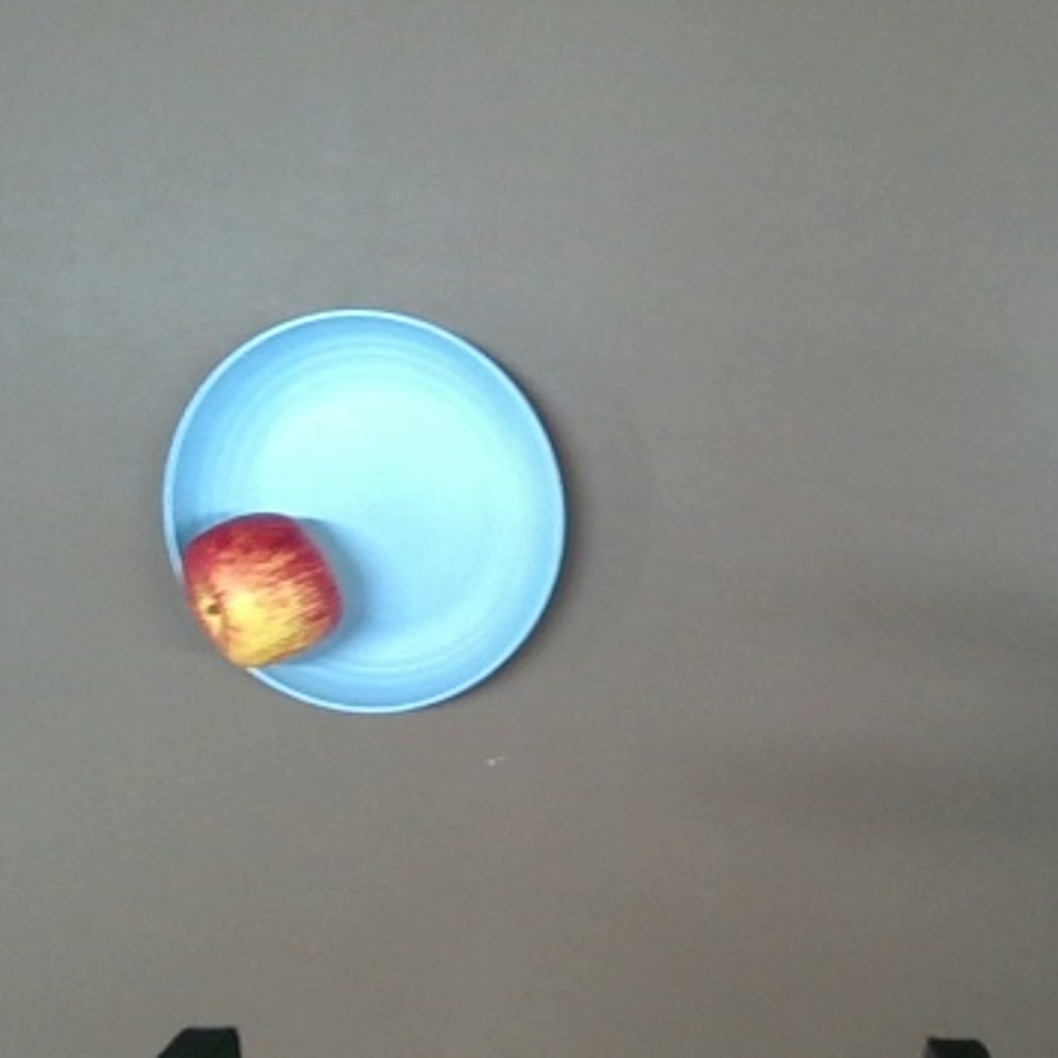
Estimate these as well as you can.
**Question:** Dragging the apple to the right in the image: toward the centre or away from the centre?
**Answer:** toward the centre

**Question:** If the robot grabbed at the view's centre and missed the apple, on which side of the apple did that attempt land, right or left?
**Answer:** right

